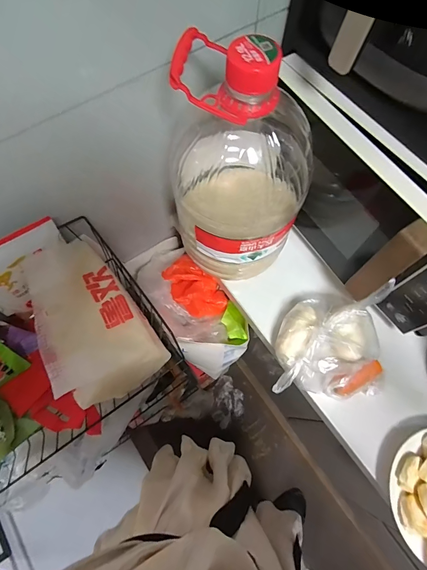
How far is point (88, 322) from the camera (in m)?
0.507
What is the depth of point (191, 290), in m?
0.705
